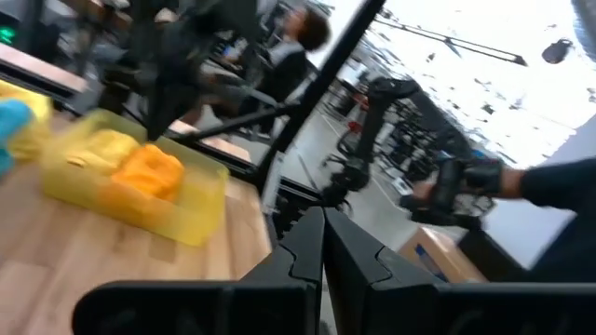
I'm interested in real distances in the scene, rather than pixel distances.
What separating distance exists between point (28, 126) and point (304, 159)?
125.13 inches

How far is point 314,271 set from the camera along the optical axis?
6.2cm

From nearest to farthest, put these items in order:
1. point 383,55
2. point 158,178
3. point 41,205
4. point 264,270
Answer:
point 264,270, point 41,205, point 158,178, point 383,55

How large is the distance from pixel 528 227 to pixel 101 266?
3196 millimetres

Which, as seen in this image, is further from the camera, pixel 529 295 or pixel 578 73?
pixel 578 73

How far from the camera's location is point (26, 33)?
4.611 feet

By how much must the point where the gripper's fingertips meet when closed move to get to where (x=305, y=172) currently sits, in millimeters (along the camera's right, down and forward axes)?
(56, 9, 3241)

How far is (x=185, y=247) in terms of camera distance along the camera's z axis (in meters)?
0.481

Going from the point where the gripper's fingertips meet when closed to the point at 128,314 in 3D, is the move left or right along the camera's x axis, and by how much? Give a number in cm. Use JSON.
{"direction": "left", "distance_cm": 3.0}

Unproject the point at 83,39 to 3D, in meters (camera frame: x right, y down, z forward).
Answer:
(-1.639, -0.988, 2.256)

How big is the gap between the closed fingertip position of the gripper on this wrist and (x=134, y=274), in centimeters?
38.1

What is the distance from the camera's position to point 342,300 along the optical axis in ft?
0.253

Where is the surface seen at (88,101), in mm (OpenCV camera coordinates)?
(-428, -138, 603)

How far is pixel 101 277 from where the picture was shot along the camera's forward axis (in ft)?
1.195

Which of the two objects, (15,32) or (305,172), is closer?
(15,32)

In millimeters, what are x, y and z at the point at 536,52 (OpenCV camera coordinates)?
(2692, -1336, 3388)

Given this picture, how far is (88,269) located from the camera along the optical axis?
36.4 centimetres

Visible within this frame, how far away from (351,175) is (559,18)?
3981mm

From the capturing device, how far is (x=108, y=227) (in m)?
0.428

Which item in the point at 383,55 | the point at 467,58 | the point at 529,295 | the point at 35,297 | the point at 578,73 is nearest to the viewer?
the point at 529,295

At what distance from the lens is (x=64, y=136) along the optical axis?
44.0cm

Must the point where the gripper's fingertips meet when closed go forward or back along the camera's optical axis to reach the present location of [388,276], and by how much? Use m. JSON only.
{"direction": "back", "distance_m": 0.051}

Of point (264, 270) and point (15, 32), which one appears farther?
point (15, 32)

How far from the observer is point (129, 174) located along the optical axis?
1.547 ft

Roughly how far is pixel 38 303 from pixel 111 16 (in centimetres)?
148.8

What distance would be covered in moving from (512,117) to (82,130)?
428.6 centimetres
